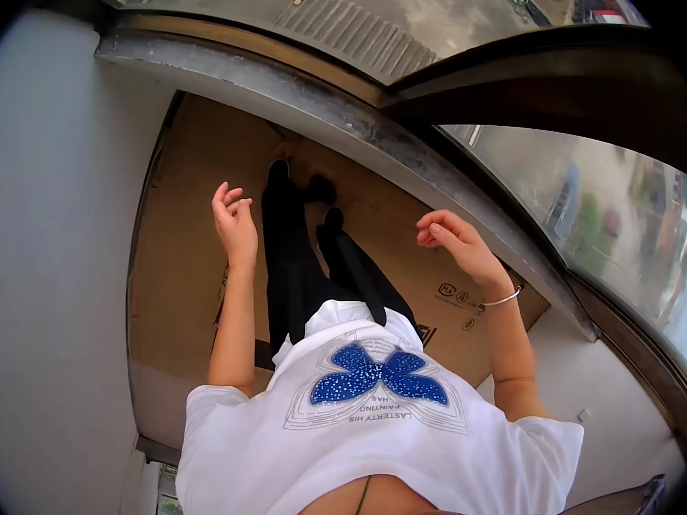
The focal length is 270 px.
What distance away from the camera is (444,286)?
163.7 centimetres

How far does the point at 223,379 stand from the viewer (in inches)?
12.55

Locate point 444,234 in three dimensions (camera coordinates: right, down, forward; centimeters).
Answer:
(14.0, -3.3, 34.7)

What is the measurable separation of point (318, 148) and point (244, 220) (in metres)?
0.860

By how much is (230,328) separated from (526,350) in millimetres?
456

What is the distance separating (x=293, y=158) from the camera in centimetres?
113.6

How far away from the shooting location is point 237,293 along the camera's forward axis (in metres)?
0.366

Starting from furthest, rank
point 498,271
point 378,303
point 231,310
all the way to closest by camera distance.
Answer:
point 378,303 → point 231,310 → point 498,271

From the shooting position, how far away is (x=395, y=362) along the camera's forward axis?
303 mm

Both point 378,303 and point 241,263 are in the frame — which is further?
point 378,303

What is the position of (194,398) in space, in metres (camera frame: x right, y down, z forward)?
(-0.191, 0.180, 0.267)

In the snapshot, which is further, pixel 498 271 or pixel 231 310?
pixel 231 310

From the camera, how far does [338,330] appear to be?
16.30 inches

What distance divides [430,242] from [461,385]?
22.8 centimetres

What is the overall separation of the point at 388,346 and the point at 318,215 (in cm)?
99.3

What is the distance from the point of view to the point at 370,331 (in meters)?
0.399

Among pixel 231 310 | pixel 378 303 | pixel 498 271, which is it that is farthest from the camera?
pixel 378 303

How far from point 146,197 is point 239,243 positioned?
43.07 inches

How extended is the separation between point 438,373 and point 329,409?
0.136 m

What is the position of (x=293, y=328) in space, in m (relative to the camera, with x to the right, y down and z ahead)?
(-0.091, 0.129, 0.464)

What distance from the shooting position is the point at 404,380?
10.33 inches

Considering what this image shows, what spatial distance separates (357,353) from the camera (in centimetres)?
32.7
